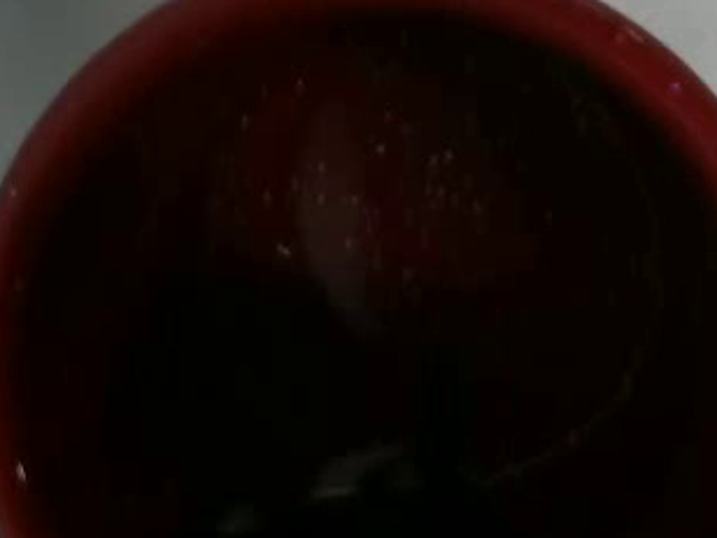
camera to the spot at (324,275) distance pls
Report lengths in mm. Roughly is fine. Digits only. 216
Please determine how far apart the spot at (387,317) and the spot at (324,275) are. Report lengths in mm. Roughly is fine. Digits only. 12
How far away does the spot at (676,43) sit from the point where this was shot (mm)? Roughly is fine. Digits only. 234
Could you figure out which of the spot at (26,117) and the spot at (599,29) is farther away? spot at (26,117)
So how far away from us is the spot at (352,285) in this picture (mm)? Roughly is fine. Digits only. 216
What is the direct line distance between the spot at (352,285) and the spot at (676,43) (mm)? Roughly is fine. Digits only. 70
